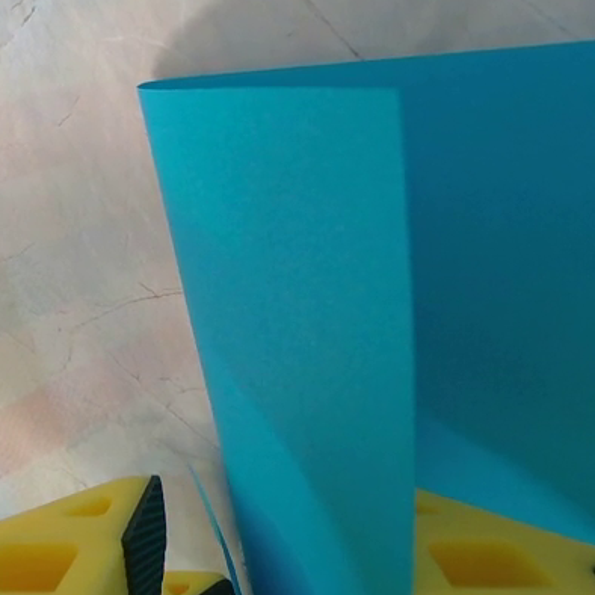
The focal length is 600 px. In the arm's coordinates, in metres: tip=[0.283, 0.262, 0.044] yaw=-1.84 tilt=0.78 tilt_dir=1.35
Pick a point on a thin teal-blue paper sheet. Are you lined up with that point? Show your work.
Thin teal-blue paper sheet: pixel (440, 249)
Where the gripper would land if it went straight down: (376, 401)
Offset right in the picture ≈ 0.010 m
Offset up in the picture ≈ 0.038 m
Picture right, in the arm's axes = (cos(yaw), sin(yaw)) = (cos(-1.84), sin(-1.84)) = (-0.266, -0.964)
Picture up, in the arm's axes = (-sin(yaw), cos(yaw)) = (0.964, -0.266)
Move = offset right · picture right + offset up · picture up = 0.010 · (-0.266, -0.964) + 0.038 · (0.964, -0.266) = (0.034, -0.020) m
New position = tip + move = (0.283, 0.262) + (0.034, -0.020) = (0.317, 0.242) m
Distance to move = √(0.034² + (-0.020)²) = 0.039 m
Lined up (within 0.02 m)? 0.039 ≥ 0.02, so no
